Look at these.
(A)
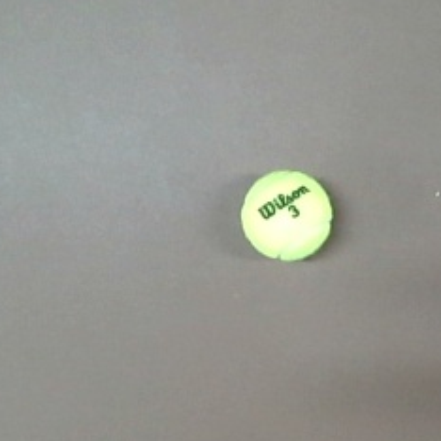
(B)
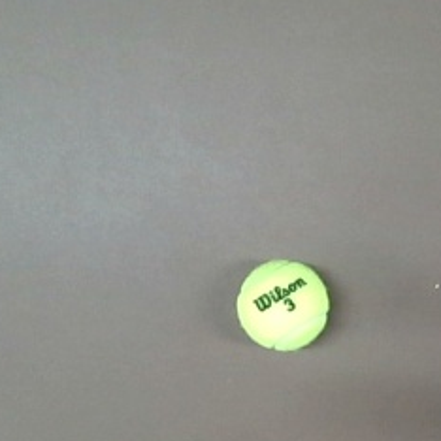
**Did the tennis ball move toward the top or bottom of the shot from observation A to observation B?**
bottom

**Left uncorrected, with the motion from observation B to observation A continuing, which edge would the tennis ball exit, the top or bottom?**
top

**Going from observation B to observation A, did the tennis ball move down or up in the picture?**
up

